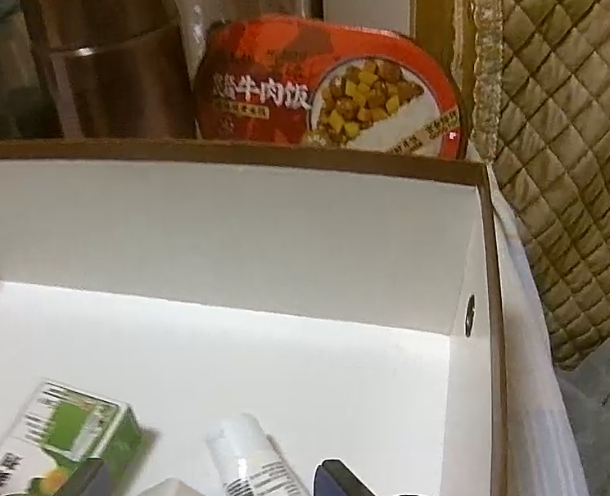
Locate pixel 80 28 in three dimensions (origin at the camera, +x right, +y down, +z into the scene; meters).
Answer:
(-0.146, -0.153, 0.378)

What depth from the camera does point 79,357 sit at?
1.141ft

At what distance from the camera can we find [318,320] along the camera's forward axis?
1.200 ft

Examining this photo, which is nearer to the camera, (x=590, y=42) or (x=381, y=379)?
(x=381, y=379)

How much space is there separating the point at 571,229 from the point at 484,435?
40.9cm

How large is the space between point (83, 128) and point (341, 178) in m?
0.227

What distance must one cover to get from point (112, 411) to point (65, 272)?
13.5 cm

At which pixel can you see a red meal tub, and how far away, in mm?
[329, 92], 428 mm

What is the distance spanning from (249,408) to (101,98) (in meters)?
0.243

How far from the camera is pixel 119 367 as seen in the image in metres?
0.341

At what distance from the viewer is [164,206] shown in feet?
1.088

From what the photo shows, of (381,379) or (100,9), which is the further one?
(100,9)

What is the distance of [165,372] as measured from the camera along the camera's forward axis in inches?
13.32

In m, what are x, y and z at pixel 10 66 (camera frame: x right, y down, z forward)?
(-0.226, -0.150, 0.430)

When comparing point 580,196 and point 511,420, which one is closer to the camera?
point 511,420

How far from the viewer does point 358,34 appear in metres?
0.406

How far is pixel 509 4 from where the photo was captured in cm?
44.0

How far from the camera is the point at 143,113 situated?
16.86 inches
